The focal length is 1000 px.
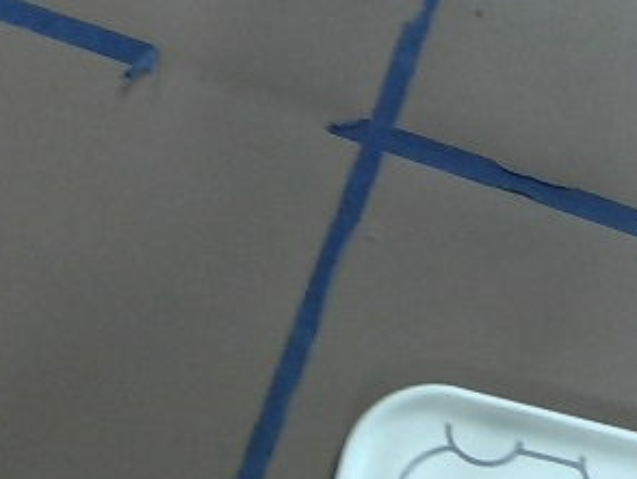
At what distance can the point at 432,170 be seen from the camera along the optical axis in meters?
0.37

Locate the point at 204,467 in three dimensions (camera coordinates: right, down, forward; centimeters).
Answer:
(-4.1, 8.2, 37.2)

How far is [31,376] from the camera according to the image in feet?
1.24

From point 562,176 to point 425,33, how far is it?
0.245 ft

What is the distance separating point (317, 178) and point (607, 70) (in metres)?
0.12

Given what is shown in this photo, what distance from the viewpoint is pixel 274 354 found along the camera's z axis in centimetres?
37.2

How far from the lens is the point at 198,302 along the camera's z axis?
375 mm

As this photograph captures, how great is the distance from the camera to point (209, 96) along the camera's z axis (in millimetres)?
379

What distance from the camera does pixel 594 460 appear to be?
36.2cm

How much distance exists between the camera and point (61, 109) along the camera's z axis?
382 mm

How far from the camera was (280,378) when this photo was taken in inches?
14.64

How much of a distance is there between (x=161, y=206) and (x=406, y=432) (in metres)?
0.12

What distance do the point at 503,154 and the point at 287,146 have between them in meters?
0.08

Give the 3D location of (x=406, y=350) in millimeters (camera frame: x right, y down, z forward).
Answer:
(32, 41, 369)

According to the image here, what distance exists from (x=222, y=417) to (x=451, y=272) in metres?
0.10

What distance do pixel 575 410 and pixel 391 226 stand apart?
95 mm

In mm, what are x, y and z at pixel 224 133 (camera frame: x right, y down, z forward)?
(-35, -40, 378)

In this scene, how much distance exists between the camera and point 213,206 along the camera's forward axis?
0.38 metres
